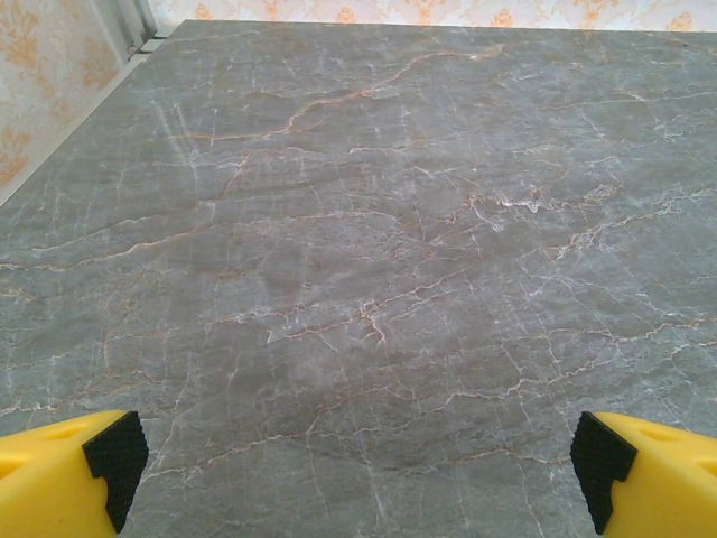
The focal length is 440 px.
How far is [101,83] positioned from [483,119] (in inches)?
14.21

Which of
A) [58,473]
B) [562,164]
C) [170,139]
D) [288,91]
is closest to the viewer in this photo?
[58,473]

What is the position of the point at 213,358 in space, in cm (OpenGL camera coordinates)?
(-5.9, -3.7, -18.7)

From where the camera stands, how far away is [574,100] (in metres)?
0.293

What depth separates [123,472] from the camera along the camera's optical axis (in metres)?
0.087

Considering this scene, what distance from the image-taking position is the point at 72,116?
1.283 ft

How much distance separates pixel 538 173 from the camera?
24.9 centimetres

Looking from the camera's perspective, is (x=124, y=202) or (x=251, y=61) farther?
(x=251, y=61)

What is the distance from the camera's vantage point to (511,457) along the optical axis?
15.5 cm

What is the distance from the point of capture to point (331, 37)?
37.2cm

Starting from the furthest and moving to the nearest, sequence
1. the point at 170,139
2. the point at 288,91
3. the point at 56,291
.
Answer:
the point at 288,91
the point at 170,139
the point at 56,291

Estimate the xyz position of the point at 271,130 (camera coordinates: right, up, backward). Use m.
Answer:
(-0.054, 0.092, -0.290)

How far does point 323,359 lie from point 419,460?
0.179ft

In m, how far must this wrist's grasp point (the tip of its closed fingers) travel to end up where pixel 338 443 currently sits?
0.075

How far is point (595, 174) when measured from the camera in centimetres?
24.6

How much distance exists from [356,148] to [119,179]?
0.480 ft

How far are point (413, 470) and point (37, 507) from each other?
0.118 meters

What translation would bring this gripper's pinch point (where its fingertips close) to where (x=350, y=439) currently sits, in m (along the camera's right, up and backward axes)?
(-0.002, -0.028, -0.069)

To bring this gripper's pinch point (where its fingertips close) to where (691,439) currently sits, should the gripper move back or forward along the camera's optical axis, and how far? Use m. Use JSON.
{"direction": "back", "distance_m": 0.018}

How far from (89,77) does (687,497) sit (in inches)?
19.49

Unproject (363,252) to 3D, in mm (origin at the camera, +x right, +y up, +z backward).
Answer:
(5, 9, -219)

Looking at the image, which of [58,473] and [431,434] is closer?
[58,473]

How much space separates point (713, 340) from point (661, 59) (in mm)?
243

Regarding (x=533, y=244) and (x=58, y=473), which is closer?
(x=58, y=473)

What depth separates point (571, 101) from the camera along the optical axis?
0.292 m

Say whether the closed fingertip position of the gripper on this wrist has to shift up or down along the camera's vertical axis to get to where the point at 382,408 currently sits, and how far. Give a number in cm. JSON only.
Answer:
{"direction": "down", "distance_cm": 1.9}

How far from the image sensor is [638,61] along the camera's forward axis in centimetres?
32.0
